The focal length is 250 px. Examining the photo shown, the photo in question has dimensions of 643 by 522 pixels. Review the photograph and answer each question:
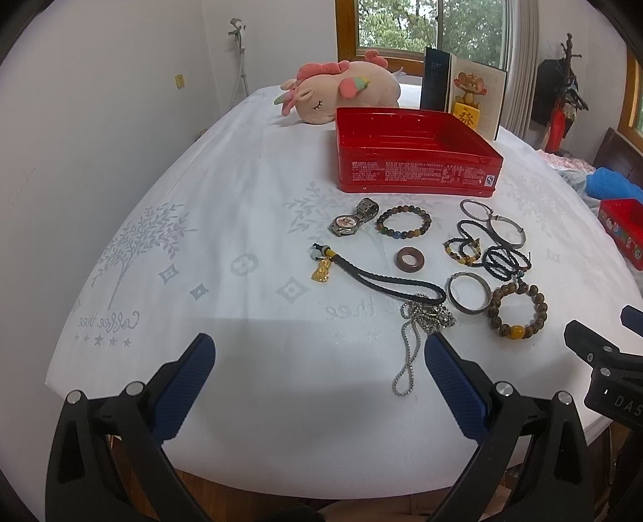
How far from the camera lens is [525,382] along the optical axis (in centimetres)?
15.0

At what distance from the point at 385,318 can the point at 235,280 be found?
0.157 m

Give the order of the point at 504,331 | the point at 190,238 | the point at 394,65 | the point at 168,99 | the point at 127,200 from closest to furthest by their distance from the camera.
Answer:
the point at 504,331 < the point at 190,238 < the point at 127,200 < the point at 168,99 < the point at 394,65

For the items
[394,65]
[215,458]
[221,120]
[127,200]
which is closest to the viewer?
[215,458]

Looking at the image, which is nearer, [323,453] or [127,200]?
[323,453]

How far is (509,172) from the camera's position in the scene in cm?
38.6

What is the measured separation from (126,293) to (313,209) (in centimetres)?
27.2

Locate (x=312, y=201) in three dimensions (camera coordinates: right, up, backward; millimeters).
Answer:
(-12, 80, -335)

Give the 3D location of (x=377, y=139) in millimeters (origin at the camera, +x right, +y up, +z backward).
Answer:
(118, 256, -483)

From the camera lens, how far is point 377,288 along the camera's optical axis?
0.232 metres

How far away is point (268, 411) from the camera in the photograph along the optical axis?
0.550ft

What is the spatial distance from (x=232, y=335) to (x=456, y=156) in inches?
13.51

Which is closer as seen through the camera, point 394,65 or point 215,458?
point 215,458

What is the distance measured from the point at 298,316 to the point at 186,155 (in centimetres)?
55.1

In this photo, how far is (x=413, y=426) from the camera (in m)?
0.150

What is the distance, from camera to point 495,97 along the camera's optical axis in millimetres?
423

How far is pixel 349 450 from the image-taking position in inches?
5.66

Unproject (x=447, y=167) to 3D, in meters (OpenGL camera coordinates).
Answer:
(0.172, 0.128, -0.301)

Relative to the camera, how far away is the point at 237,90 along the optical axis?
1.557 meters

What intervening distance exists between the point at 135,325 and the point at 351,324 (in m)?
0.238

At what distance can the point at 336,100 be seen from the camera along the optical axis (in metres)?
0.505

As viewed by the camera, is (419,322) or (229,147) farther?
(229,147)

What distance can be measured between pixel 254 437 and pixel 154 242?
30.4cm
